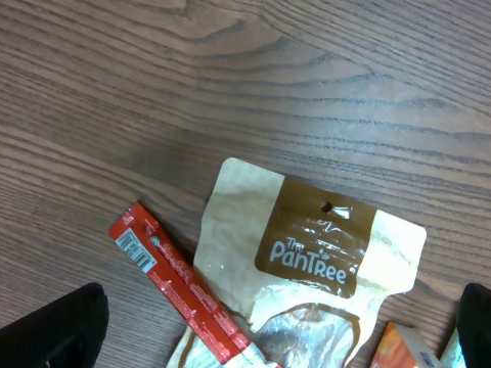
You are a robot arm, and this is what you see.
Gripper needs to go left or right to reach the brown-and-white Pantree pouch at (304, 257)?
right
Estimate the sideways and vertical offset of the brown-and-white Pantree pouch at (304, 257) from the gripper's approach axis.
1.9 centimeters right / 6.8 centimeters down
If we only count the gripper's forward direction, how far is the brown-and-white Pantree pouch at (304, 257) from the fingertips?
around 10.6 centimeters
